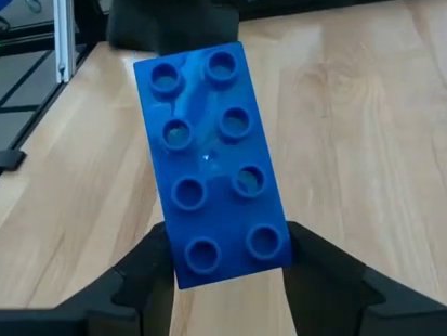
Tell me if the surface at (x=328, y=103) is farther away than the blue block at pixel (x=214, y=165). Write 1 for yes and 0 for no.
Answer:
1
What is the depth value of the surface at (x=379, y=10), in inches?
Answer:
about 16.7 inches
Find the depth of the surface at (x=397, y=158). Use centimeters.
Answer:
about 26.7 centimeters
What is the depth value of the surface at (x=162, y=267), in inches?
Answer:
about 3.0 inches
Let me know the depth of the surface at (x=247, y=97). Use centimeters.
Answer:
about 10.2 centimeters
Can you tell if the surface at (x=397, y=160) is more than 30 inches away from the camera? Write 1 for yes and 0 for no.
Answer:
0
